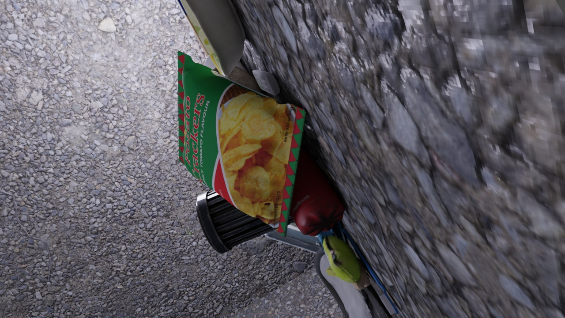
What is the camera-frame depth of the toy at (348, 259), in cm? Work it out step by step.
Edge pixels: (326, 236), (361, 289)
True size across the line of sight ≈ 11.1 cm
Size in the image = √((361 − 326)² + (289 − 236)²) = 64 px
Focal length ≈ 410 px
Distance from the camera = focal length × true size / size in the image = 410 × 11.1 / 64 = 71.1 cm
